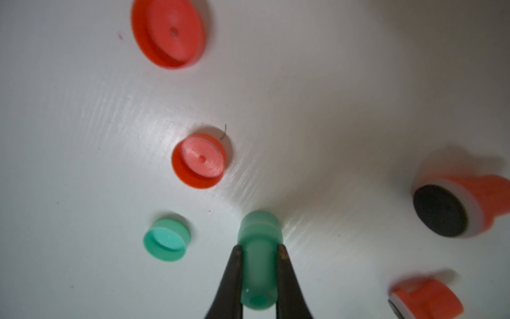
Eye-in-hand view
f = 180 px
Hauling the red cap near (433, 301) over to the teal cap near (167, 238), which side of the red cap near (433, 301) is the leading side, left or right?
left
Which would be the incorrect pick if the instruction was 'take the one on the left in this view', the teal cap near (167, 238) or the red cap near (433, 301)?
the red cap
